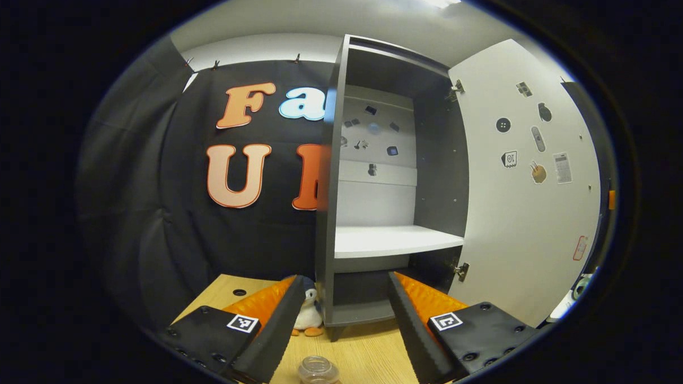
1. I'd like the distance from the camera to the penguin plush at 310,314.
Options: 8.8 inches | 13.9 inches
13.9 inches
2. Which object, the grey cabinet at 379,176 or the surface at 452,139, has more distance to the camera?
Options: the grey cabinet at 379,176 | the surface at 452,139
the grey cabinet at 379,176
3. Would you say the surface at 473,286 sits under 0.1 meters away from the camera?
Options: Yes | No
No
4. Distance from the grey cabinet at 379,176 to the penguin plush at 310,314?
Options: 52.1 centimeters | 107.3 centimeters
52.1 centimeters
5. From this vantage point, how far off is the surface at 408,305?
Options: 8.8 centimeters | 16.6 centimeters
8.8 centimeters
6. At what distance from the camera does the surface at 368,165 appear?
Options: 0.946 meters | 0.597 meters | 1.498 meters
0.597 meters
